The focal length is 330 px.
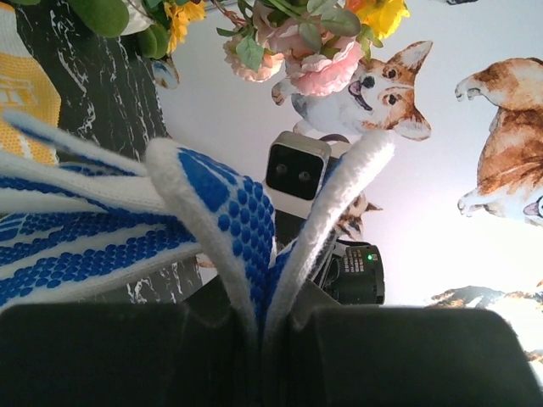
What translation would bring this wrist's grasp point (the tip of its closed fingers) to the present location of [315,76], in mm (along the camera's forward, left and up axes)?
(157, -47, 139)

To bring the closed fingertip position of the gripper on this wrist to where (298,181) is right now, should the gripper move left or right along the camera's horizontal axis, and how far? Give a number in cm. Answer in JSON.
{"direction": "right", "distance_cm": 2.6}

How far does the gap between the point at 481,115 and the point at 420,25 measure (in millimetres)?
230

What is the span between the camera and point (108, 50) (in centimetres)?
56.5

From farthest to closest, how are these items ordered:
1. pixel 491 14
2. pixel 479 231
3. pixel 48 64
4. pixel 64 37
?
1. pixel 479 231
2. pixel 491 14
3. pixel 64 37
4. pixel 48 64

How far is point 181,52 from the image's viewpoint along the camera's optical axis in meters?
0.773

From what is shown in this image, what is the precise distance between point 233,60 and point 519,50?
616 millimetres

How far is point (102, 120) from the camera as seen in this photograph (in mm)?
522

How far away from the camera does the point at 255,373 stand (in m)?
0.080

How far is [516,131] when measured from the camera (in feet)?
2.278

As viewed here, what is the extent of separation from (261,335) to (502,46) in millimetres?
834

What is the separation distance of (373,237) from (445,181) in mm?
204

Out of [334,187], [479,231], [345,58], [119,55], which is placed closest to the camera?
[334,187]

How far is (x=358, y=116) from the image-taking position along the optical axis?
2.444 feet

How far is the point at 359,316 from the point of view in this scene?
3.4 cm

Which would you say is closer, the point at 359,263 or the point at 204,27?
the point at 359,263

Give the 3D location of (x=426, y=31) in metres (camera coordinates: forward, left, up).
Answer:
(0.680, -0.334, 0.362)

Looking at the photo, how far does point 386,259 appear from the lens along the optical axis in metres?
0.811

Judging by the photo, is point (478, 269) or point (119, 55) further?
point (478, 269)

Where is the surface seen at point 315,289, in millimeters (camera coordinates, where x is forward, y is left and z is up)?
(90, -14, -22)

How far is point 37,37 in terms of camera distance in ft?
1.361

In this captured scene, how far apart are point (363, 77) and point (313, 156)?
1.885ft

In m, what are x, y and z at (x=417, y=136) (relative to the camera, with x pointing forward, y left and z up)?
(0.732, -0.338, 0.154)

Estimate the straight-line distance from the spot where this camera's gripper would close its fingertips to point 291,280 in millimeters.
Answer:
71

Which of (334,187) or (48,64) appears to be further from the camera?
(48,64)

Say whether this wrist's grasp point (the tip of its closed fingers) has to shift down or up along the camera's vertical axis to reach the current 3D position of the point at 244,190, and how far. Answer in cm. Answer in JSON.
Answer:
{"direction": "up", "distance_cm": 2.3}

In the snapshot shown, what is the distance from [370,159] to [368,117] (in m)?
0.718
